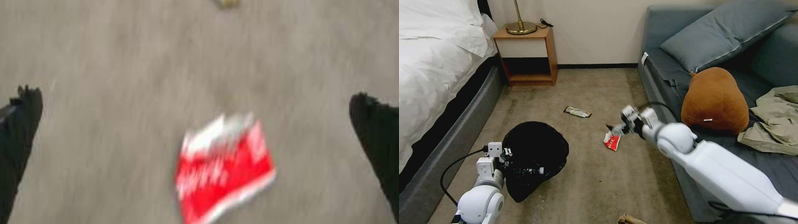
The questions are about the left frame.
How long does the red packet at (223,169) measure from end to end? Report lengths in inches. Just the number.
6.2
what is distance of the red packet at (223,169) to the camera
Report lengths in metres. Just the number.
0.523
